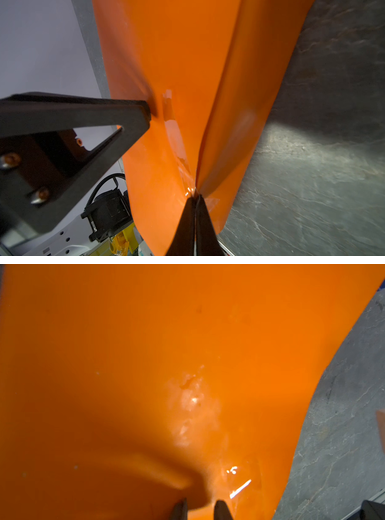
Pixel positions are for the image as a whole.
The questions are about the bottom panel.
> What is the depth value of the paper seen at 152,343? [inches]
The paper seen at 152,343 appears at a camera distance of 2.6 in.
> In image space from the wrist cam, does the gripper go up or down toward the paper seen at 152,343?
In my own camera frame, to point at the paper seen at 152,343 I have to go up.
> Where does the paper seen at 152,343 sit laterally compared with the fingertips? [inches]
The left-right offset of the paper seen at 152,343 with respect to the end effector is 0.5 in left.
